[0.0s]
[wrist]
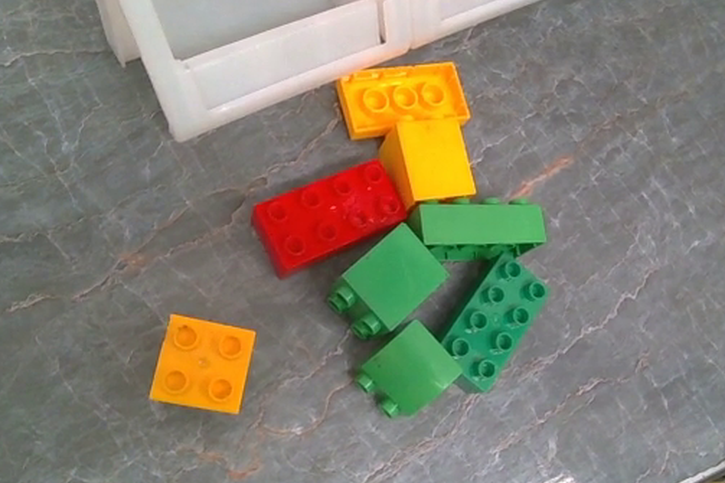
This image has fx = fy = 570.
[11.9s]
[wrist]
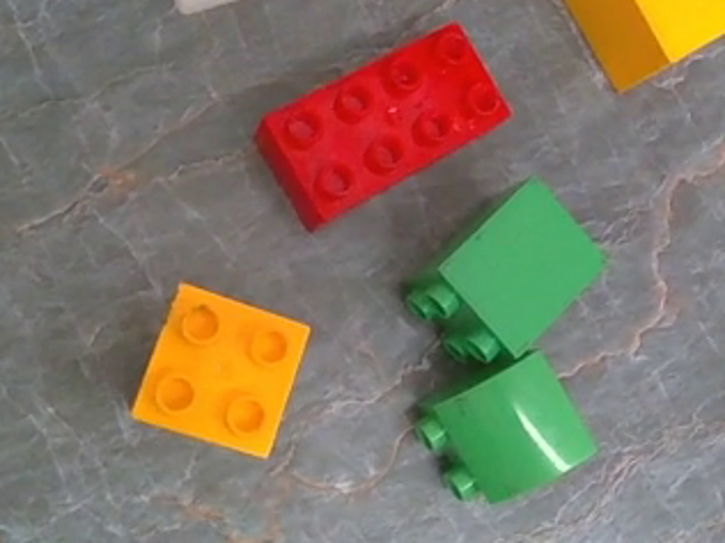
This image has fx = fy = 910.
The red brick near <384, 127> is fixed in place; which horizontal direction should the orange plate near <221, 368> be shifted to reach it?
Right
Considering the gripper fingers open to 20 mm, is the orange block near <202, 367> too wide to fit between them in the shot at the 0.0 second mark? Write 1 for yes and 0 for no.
1
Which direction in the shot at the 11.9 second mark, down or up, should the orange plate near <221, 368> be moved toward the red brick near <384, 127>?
Up
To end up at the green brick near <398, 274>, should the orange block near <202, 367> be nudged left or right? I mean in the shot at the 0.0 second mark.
Right
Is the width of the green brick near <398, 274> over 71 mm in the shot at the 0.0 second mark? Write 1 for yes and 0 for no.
0
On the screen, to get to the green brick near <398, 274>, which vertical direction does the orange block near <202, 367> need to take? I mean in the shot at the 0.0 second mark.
Up
